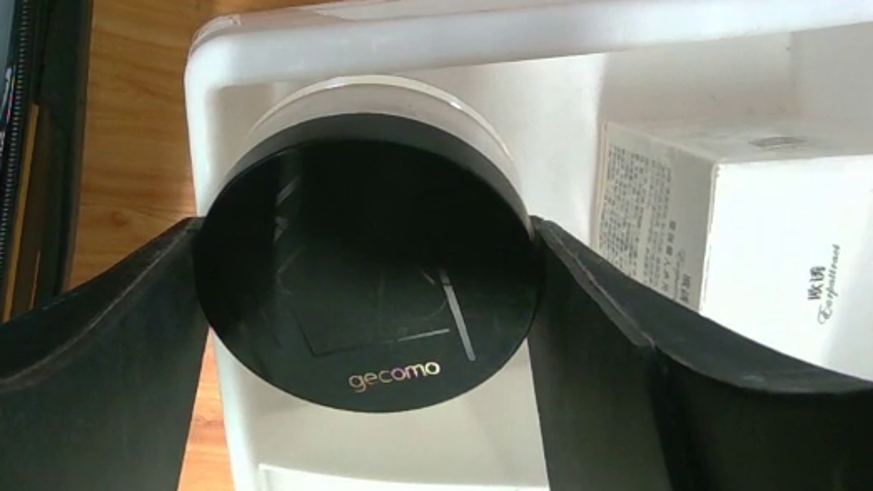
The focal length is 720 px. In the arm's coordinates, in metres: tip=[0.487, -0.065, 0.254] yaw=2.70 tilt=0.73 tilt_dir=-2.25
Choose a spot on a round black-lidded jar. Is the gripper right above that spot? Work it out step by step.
Round black-lidded jar: pixel (363, 258)
Spot straight below the gripper: (334, 232)
Offset right in the image ≈ 0.001 m
Offset up in the image ≈ 0.003 m
Image right, in the arm's axes = (cos(yaw), sin(yaw)) = (cos(2.70), sin(2.70)) = (-0.904, 0.427)
Image up, in the arm's axes = (-sin(yaw), cos(yaw)) = (-0.427, -0.904)
Move = offset right * image right + offset up * image up = 0.001 * (-0.904, 0.427) + 0.003 * (-0.427, -0.904) = (-0.002, -0.002) m
Goal = tip + move = (0.487, -0.065) + (-0.002, -0.002) = (0.485, -0.067) m
Distance to move = sqrt((-0.002)^2 + (-0.002)^2) = 0.003 m
Lined up (within 0.02 m)? 0.003 < 0.02, so yes
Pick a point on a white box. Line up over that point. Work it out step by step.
White box: pixel (775, 234)
Spot straight below the gripper: (334, 232)
Offset right in the image ≈ 0.092 m
Offset up in the image ≈ -0.002 m
Image right, in the arm's axes = (cos(yaw), sin(yaw)) = (cos(2.70), sin(2.70)) = (-0.904, 0.427)
Image up, in the arm's axes = (-sin(yaw), cos(yaw)) = (-0.427, -0.904)
Move = offset right * image right + offset up * image up = 0.092 * (-0.904, 0.427) + (-0.002) * (-0.427, -0.904) = (-0.082, 0.041) m
Goal = tip + move = (0.487, -0.065) + (-0.082, 0.041) = (0.405, -0.024) m
Distance to move = sqrt((-0.082)^2 + 0.041^2) = 0.092 m
Lined up before moving (within 0.02 m)? 0.092 >= 0.02, so no
